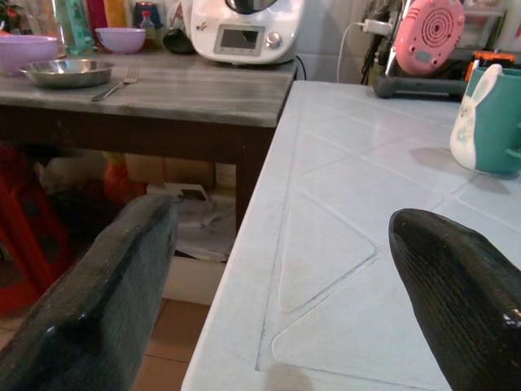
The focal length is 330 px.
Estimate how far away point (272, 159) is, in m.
0.34
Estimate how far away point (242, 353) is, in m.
0.15
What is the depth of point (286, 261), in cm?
20.4
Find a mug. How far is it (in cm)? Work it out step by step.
Pixel: (488, 122)
Edge pixels: (485, 67), (485, 172)
Apparent size = 172 - 67 = 105 px
True size ≈ 9.9 cm
Depth = focal length · true size / apparent size = 330 · 9.9 / 105 = 31.1 cm
